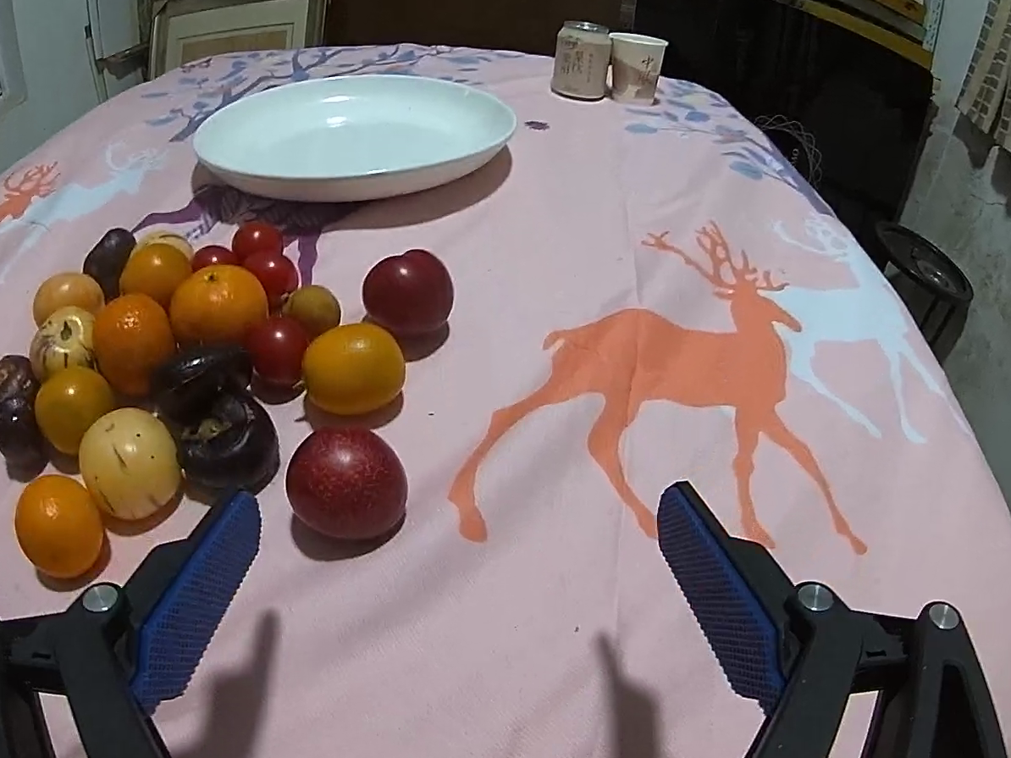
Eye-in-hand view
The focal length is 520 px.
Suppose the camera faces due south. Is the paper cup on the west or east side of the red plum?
West

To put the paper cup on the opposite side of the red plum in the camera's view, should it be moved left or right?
Left

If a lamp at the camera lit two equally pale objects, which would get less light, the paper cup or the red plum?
The paper cup

